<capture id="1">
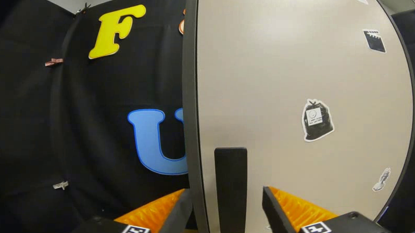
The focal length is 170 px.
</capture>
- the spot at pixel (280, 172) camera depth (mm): 167
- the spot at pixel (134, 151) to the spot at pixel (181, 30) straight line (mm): 566
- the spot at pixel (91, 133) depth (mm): 579
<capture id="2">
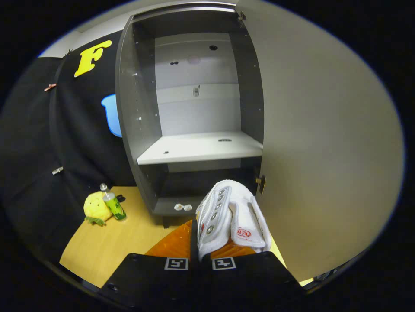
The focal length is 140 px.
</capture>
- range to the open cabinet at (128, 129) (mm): 283
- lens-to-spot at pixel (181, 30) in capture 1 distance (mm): 598
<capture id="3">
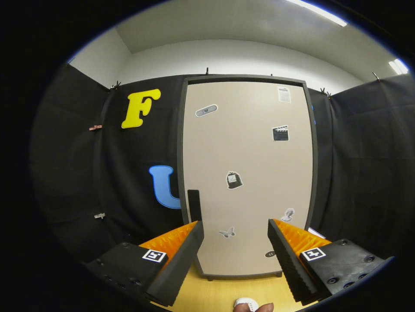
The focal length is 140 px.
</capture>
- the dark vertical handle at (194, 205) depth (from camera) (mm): 347
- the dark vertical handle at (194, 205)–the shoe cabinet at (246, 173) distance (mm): 164
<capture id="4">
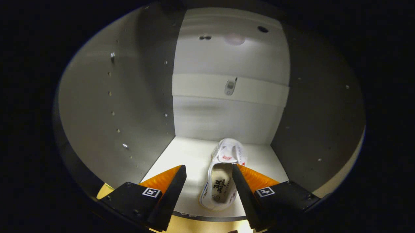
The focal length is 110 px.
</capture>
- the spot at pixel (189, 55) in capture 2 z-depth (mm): 442
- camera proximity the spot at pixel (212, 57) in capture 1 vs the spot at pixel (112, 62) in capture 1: spot at pixel (212, 57) in capture 1
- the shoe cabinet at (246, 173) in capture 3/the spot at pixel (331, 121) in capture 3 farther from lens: spot at pixel (331, 121) in capture 3
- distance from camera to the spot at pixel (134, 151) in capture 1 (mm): 600
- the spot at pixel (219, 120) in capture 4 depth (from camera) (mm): 313
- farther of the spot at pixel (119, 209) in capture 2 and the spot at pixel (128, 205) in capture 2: spot at pixel (128, 205) in capture 2
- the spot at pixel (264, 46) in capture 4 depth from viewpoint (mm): 207
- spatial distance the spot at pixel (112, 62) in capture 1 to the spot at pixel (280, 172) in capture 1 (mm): 721
